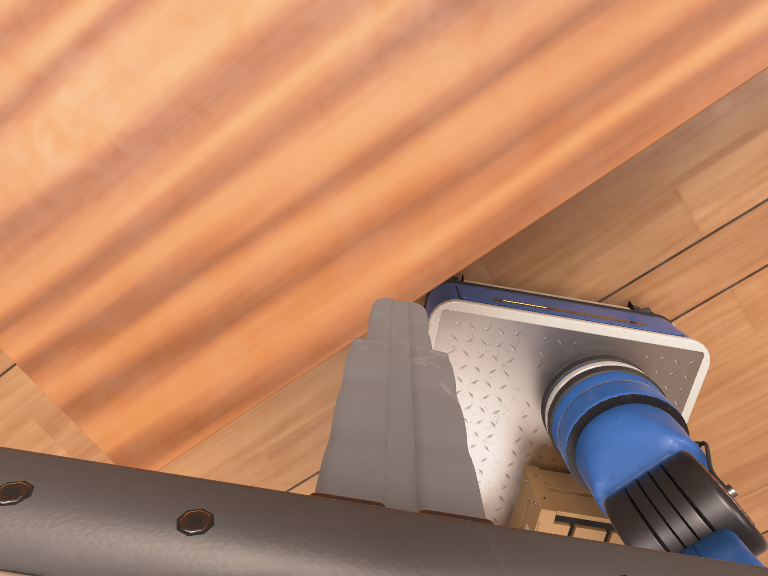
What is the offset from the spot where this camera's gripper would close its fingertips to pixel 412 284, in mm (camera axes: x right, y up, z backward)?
(18, 19, -195)

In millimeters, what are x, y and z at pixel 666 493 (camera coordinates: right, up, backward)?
(356, -259, -645)

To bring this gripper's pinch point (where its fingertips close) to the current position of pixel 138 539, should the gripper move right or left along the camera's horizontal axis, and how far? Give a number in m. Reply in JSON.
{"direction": "left", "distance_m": 0.035}

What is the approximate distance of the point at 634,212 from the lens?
3.773ft

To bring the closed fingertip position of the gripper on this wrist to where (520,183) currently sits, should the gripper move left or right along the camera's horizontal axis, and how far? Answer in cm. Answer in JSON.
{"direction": "right", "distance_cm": 9.6}

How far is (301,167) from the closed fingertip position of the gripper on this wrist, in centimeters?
21.2

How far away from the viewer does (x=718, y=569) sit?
0.244 feet

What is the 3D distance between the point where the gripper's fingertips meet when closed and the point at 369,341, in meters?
0.05

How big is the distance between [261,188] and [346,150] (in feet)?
0.23

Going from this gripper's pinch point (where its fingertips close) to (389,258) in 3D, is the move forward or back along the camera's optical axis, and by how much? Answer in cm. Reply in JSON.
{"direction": "forward", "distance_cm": 19.0}

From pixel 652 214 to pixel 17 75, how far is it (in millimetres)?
1168

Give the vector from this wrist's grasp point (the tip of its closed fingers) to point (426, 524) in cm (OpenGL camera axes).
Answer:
(0.1, -1.8, 13.4)

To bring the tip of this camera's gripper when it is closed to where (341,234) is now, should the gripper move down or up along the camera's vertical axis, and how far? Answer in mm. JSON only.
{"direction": "up", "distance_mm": 57}

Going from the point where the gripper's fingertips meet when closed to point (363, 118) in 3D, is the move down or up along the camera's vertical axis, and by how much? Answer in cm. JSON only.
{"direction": "up", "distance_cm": 13.8}

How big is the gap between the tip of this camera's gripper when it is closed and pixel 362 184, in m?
0.20

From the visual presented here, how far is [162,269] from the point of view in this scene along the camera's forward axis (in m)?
0.41

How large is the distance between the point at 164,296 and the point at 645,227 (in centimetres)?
108.1

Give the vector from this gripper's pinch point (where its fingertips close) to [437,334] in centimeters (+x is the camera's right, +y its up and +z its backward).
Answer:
(9.6, -7.1, -75.6)

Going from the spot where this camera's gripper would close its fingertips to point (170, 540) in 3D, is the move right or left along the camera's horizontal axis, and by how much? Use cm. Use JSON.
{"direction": "left", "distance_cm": 3.1}

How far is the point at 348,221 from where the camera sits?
1.279 ft
